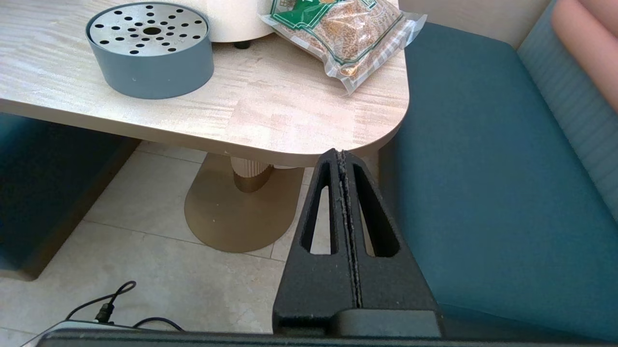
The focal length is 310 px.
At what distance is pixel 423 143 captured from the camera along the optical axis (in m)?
0.787

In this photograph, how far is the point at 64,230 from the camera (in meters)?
0.907

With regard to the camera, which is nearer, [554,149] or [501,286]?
[501,286]

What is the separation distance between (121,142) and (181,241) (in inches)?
16.09

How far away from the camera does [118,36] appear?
0.315m

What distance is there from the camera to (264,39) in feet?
1.429

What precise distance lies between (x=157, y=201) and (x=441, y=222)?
895 millimetres

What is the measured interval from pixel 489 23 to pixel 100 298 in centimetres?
162.5

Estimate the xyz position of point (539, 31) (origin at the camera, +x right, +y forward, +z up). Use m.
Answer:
(0.825, 1.110, 0.518)

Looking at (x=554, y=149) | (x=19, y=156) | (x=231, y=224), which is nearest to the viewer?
(x=19, y=156)

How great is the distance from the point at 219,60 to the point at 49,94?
0.180 meters

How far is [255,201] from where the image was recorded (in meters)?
1.087

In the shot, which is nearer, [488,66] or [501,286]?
[501,286]

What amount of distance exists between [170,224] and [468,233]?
0.867m

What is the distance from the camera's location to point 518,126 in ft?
2.886

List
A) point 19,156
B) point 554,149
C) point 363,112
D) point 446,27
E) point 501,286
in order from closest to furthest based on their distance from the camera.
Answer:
point 363,112 < point 501,286 < point 19,156 < point 554,149 < point 446,27

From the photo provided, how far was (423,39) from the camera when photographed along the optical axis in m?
1.142

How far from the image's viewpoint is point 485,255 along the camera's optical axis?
0.610 metres

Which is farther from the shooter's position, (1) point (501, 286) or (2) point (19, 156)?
(2) point (19, 156)

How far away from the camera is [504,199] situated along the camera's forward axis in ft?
2.311

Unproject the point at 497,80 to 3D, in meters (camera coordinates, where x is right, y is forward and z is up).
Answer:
(0.618, 1.022, 0.314)

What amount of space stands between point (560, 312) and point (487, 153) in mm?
381

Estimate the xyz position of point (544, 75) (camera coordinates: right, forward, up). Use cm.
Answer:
(80.4, 105.7, 34.1)
